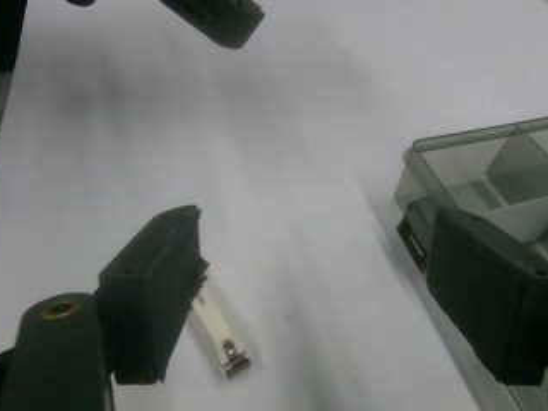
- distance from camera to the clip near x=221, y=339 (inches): 6.3
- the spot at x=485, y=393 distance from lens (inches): 5.9
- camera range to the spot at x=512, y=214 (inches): 6.3
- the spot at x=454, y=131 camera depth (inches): 9.8
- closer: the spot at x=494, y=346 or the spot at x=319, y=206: spot at x=494, y=346
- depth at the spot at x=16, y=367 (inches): 2.1
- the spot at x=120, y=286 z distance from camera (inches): 2.6
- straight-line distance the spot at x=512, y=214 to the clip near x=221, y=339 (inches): 5.5
